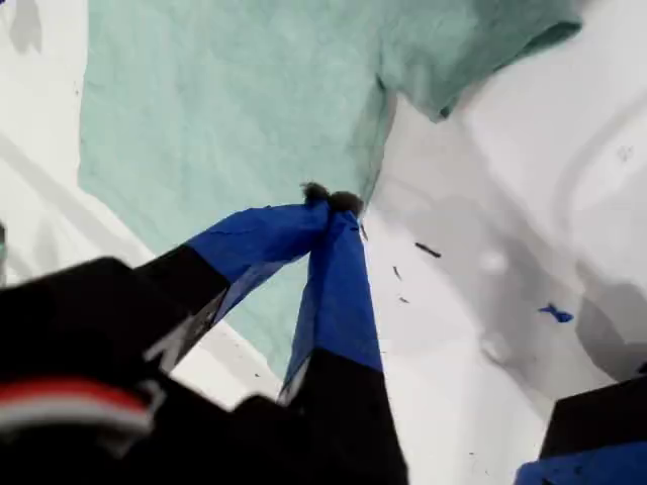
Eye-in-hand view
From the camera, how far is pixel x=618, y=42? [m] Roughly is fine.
0.21 m
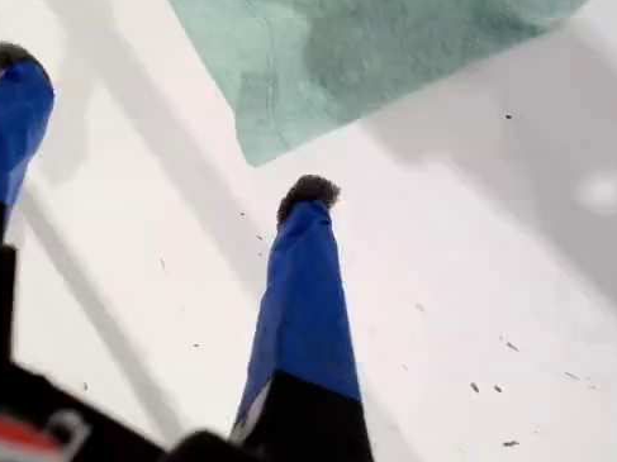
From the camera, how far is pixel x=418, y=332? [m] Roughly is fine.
0.26 m
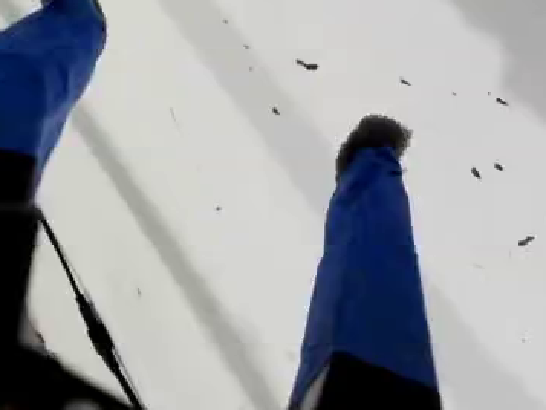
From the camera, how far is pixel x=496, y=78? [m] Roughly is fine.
0.20 m
